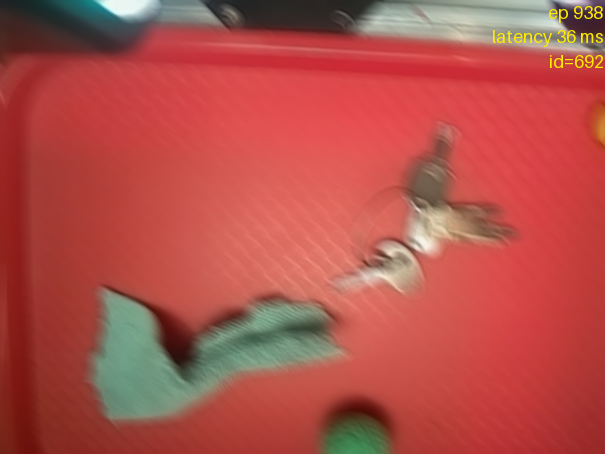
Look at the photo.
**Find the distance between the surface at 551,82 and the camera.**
27.3 cm

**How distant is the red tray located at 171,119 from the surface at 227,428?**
19.7 cm

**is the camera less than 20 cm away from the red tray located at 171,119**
no

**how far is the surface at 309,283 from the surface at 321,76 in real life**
12.4 cm

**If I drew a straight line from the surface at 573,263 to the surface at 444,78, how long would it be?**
13.9 cm

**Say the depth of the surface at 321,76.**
29.0 cm

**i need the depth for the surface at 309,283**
31.1 cm

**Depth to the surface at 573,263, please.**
29.2 cm

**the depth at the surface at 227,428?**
33.3 cm

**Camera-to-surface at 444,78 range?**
28.1 cm

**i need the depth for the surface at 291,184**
30.3 cm

